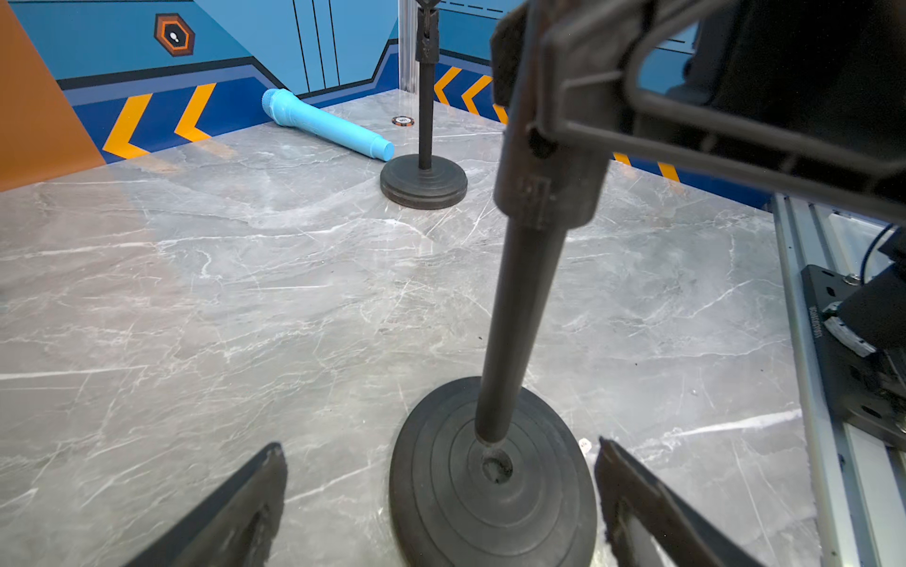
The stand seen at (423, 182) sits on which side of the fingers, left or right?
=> I'd say left.
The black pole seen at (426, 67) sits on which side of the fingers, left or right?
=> I'd say left.
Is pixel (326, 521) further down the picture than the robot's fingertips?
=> Yes.
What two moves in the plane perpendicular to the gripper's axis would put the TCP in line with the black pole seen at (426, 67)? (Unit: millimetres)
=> It's 18 millimetres left and 121 millimetres up.
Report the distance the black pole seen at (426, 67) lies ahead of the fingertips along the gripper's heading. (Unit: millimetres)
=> 319 millimetres forward.
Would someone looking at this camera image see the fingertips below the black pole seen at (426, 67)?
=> Yes.
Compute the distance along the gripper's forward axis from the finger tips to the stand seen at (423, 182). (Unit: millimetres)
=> It's 326 millimetres.
